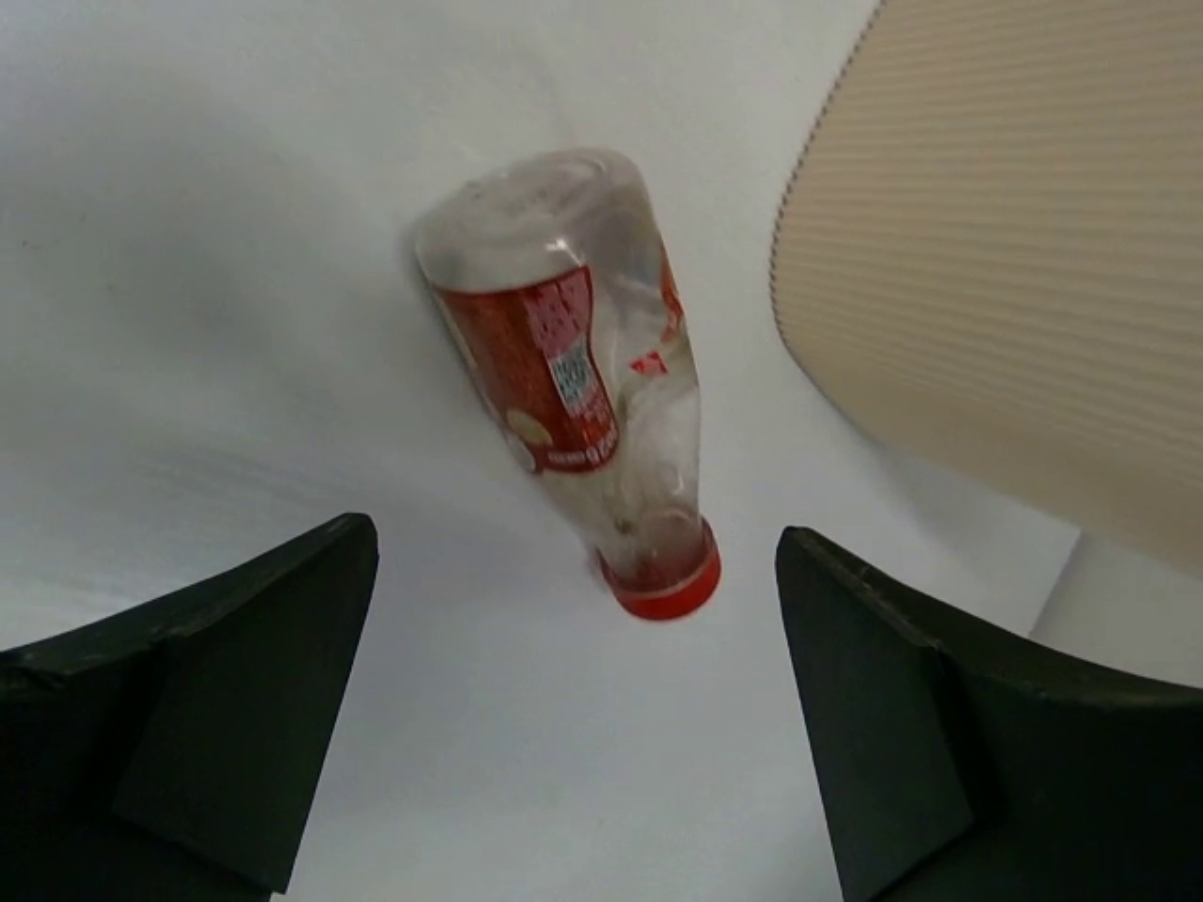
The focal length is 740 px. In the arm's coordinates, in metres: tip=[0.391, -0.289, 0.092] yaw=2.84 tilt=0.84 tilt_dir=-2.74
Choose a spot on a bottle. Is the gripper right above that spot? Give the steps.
Bottle: pixel (540, 258)
Where the gripper would land: (403, 439)
Offset right in the picture: about 0.014 m
Offset up in the picture: about 0.053 m
Picture right, in the arm's axes = (cos(yaw), sin(yaw)) = (cos(2.84), sin(2.84)) = (-0.955, 0.297)
Picture up, in the arm's axes = (-sin(yaw), cos(yaw)) = (-0.297, -0.955)
Move = offset right * picture right + offset up * picture up = 0.014 * (-0.955, 0.297) + 0.053 * (-0.297, -0.955) = (-0.029, -0.046) m
Target = tip + move = (0.391, -0.289) + (-0.029, -0.046) = (0.362, -0.335) m
Distance to move = sqrt((-0.029)^2 + (-0.046)^2) = 0.054 m
Lined up (within 0.02 m)? 0.054 >= 0.02, so no
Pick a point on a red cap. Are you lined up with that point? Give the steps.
Red cap: pixel (670, 602)
Where the gripper would land: (403, 439)
Offset right in the picture: about 0.071 m
Offset up in the picture: about -0.063 m
Picture right, in the arm's axes = (cos(yaw), sin(yaw)) = (cos(2.84), sin(2.84)) = (-0.955, 0.297)
Picture up, in the arm's axes = (-sin(yaw), cos(yaw)) = (-0.297, -0.955)
Move = offset right * picture right + offset up * picture up = 0.071 * (-0.955, 0.297) + (-0.063) * (-0.297, -0.955) = (-0.049, 0.081) m
Target = tip + move = (0.391, -0.289) + (-0.049, 0.081) = (0.342, -0.208) m
Distance to move = sqrt((-0.049)^2 + 0.081^2) = 0.095 m
Lined up (within 0.02 m)? 0.095 >= 0.02, so no
